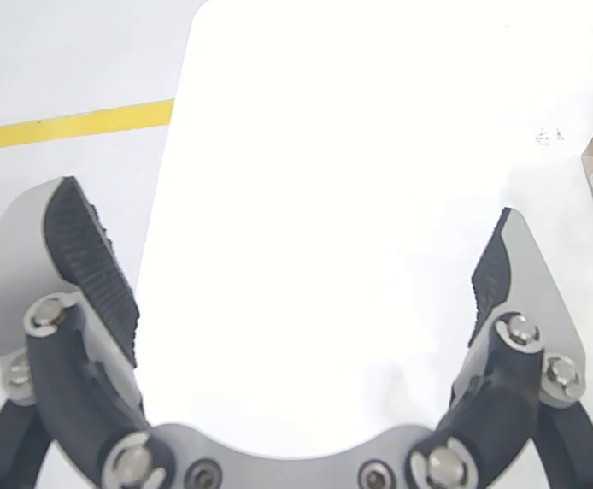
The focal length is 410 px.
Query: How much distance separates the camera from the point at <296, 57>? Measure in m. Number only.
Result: 0.463
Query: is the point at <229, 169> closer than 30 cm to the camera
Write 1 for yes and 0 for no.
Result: 0
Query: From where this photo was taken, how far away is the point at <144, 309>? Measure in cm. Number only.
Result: 42.0
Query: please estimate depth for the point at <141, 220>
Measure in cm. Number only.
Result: 118.7
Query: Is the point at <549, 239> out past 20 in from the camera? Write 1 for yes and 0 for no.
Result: 0
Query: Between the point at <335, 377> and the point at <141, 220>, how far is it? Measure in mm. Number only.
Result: 979
